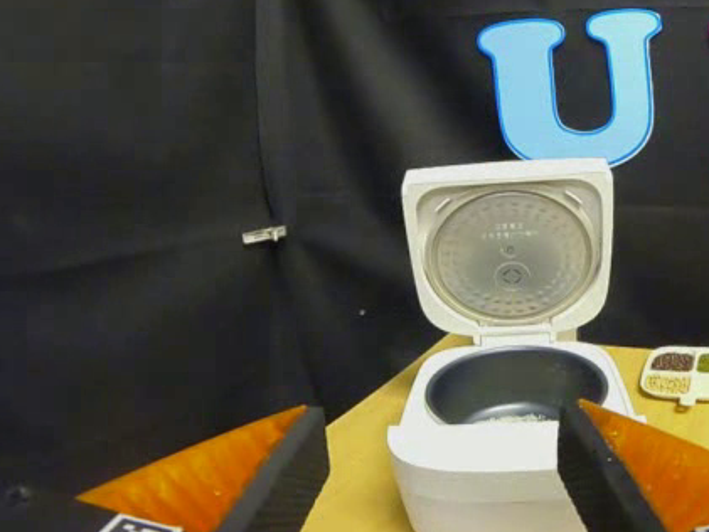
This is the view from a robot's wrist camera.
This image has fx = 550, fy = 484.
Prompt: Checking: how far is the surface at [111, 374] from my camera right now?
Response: 940 mm

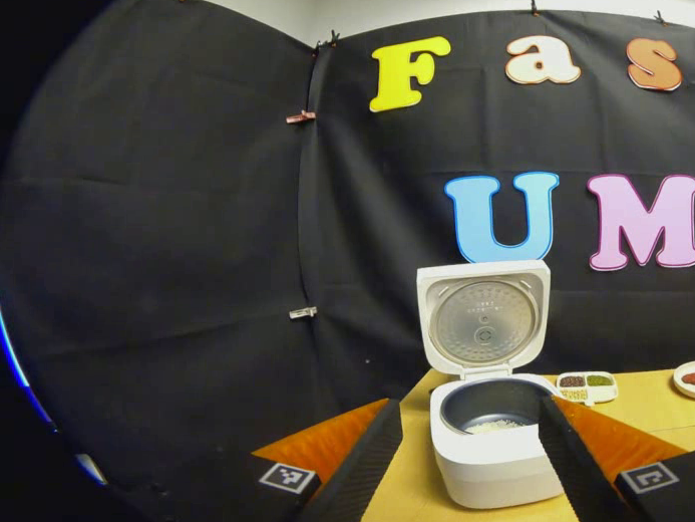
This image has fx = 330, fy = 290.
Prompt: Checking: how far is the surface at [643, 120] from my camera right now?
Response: 533 mm

